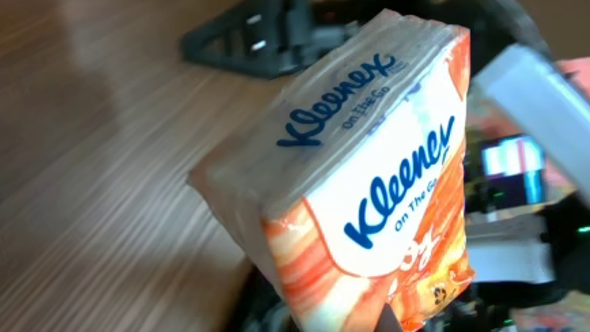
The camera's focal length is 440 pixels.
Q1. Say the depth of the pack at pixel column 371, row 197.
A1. 7.2 centimetres

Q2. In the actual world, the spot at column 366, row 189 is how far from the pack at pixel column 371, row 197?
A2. 0.2 centimetres

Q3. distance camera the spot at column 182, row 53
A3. 35.8 centimetres

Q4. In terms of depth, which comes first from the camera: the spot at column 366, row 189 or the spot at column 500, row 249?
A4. the spot at column 366, row 189

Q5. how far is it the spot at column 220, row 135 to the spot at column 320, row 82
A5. 47.0 centimetres

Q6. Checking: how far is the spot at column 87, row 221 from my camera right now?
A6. 37.9 centimetres

